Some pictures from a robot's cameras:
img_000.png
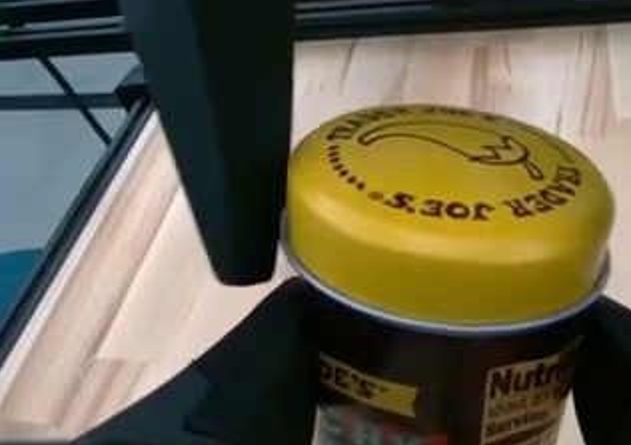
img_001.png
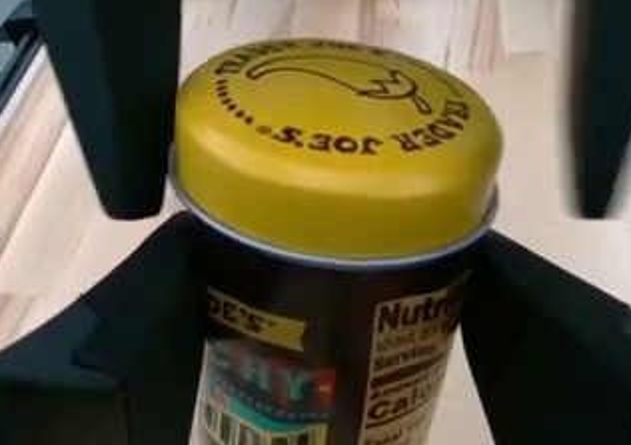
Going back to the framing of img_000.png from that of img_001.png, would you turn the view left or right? Left.
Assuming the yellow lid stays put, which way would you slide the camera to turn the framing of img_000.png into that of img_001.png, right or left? Right.
